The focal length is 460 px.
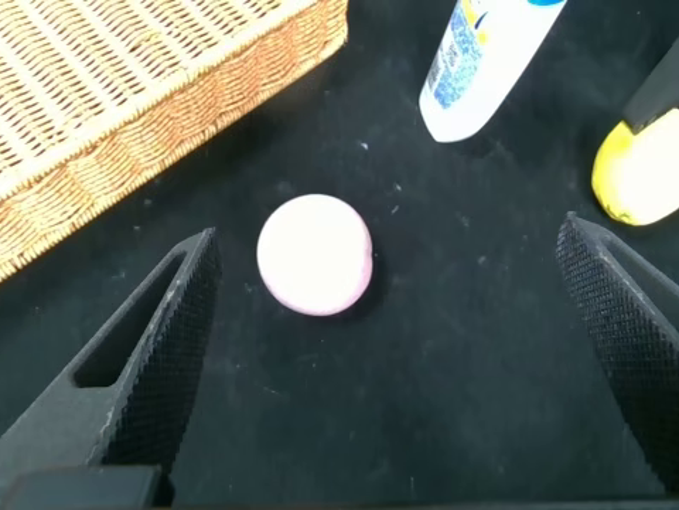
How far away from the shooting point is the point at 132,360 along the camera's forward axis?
0.258ft

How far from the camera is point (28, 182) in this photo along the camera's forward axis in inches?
8.80

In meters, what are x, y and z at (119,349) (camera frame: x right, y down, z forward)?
(-0.039, 0.017, 0.082)

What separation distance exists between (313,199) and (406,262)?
7.6 centimetres

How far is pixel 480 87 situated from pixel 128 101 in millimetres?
191

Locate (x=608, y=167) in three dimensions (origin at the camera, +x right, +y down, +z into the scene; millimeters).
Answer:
(177, -57, 293)

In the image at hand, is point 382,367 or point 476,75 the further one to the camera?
point 382,367

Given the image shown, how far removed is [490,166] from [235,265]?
0.611 feet

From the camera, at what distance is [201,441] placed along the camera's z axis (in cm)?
25.4

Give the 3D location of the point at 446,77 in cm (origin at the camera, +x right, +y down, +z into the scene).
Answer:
(6.6, -10.9, 27.7)

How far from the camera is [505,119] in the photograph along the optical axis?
330mm

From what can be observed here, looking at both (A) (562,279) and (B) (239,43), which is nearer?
(B) (239,43)

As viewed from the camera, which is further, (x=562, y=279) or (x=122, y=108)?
(x=562, y=279)

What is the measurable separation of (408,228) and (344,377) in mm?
103

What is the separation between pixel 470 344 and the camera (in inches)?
10.99

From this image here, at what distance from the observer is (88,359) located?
7.8 cm

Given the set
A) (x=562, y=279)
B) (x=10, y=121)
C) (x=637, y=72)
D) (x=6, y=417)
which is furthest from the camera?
(x=637, y=72)

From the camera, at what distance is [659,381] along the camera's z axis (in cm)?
8.1

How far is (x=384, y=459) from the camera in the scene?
25.5 cm

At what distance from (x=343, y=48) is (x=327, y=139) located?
7.7 centimetres

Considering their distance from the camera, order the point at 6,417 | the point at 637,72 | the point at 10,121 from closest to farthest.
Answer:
the point at 10,121 < the point at 6,417 < the point at 637,72

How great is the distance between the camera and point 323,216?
25.5 cm
